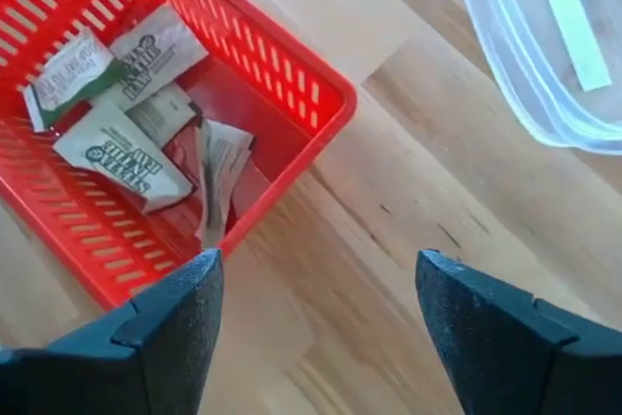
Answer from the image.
**Question:** Is the statement 'the packet @ [104, 146] is to the left of the gripper, as the camera sees it' true or false? Format: JSON
**Answer:** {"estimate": "true"}

**Question:** After mirroring the image left-to-right, is the packet @ [104, 146] on the right or left side? Format: JSON
**Answer:** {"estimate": "right"}

